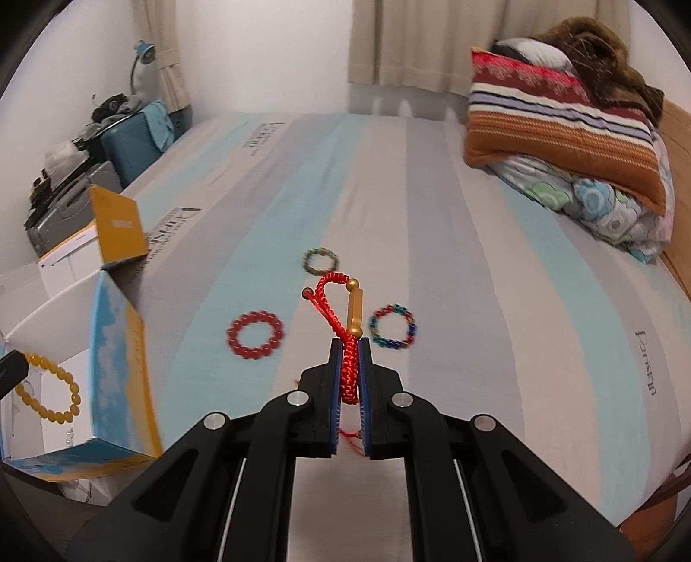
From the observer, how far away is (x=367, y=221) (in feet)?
1.655

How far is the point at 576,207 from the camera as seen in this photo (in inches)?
21.57

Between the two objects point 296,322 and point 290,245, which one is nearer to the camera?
point 296,322

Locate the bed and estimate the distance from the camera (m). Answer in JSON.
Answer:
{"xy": [432, 208], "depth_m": 0.546}

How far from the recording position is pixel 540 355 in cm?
29.9

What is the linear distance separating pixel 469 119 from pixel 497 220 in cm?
37.1

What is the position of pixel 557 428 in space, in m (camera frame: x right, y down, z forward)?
(0.261, 0.187, 0.224)

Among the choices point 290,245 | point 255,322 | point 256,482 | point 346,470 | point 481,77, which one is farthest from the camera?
point 481,77

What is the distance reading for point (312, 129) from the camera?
0.857 metres

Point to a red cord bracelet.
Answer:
[350,368]

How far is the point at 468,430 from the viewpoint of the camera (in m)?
0.061

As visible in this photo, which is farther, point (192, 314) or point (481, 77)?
point (481, 77)

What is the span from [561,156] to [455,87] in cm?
54.4

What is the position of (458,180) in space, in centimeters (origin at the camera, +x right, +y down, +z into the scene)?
(28.8, -27.4, 64.9)

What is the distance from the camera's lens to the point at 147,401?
9.29 inches

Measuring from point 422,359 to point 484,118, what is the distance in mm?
691

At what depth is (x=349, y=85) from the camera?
896 mm

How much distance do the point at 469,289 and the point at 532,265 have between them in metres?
0.180

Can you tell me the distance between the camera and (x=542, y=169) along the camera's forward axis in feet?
1.854
